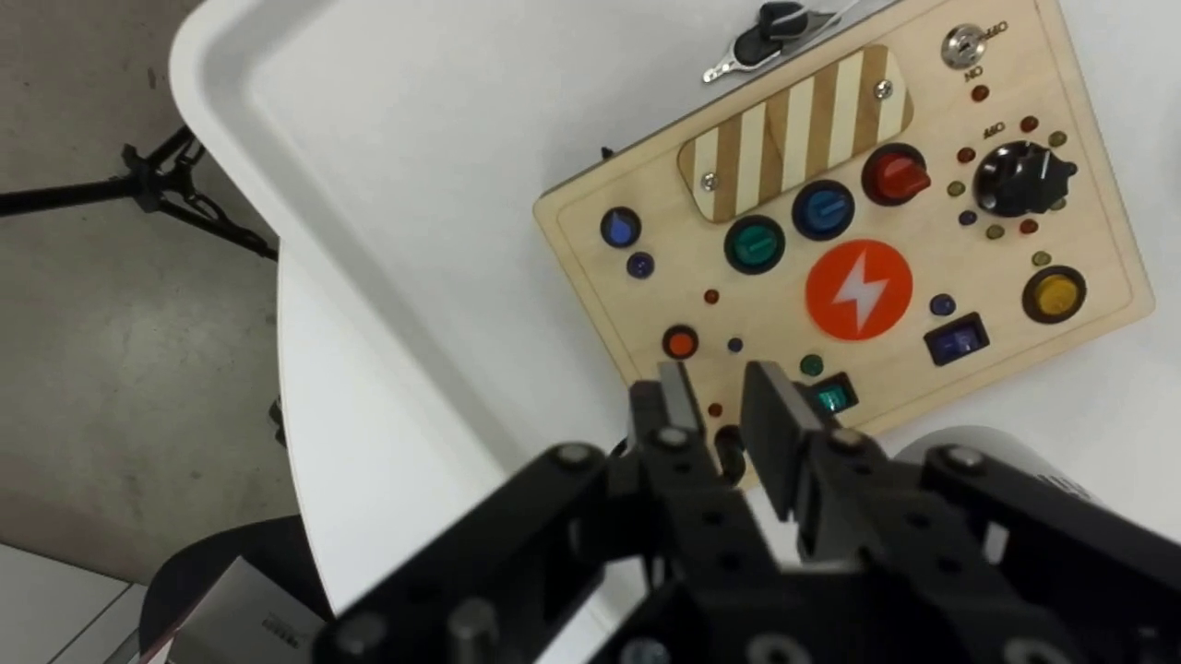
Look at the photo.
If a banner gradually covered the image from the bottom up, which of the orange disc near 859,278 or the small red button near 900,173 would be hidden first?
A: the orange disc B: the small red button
A
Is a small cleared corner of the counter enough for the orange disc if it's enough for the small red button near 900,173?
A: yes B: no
B
